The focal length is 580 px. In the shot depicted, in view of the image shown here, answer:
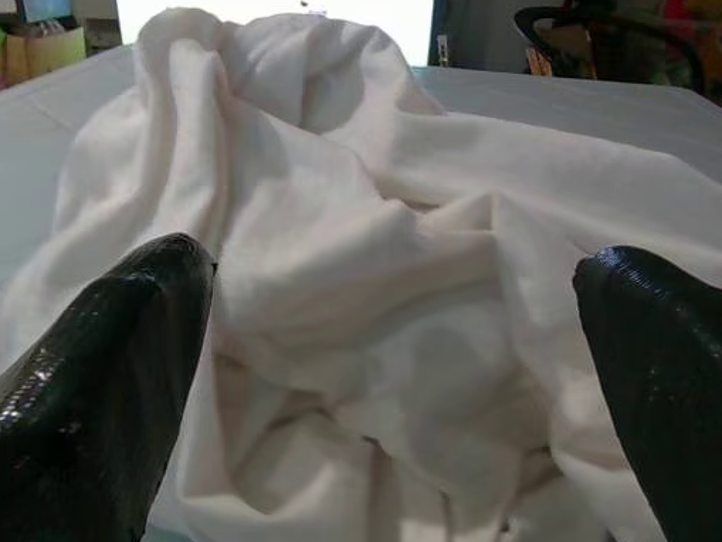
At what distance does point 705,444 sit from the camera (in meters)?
0.07

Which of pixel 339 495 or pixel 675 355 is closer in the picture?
pixel 675 355

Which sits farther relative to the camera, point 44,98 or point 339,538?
point 44,98

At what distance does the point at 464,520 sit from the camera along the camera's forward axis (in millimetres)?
174

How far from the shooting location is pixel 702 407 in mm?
71

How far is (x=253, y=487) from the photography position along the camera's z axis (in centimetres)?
16.4

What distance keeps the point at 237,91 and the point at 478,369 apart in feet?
0.45

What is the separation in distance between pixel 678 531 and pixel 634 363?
22mm

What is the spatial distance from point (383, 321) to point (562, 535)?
0.08m

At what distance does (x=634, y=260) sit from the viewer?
0.310 ft

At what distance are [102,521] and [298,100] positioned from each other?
0.589ft

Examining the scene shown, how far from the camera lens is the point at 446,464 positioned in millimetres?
176

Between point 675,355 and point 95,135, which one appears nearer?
point 675,355

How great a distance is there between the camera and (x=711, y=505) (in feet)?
0.23

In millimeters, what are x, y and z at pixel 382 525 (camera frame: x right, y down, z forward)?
(6, 74, 173)

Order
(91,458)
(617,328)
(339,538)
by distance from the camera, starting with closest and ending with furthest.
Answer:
(91,458)
(617,328)
(339,538)

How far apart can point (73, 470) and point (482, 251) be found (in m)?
0.12

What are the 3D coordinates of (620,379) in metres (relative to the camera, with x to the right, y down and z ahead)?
(0.040, 0.016, 0.091)

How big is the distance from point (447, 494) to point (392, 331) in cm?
5.2

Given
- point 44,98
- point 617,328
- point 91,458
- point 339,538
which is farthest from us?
point 44,98

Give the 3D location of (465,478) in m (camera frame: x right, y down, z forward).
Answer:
(0.031, 0.061, 0.176)

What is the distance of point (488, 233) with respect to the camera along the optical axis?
0.16 meters

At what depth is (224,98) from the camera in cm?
19.7
